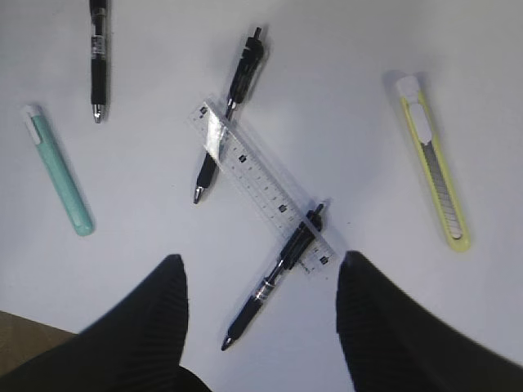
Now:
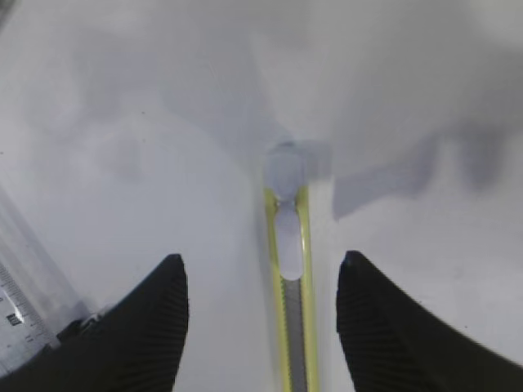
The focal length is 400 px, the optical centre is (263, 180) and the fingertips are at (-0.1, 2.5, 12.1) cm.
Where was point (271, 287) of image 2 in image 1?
[414, 150]
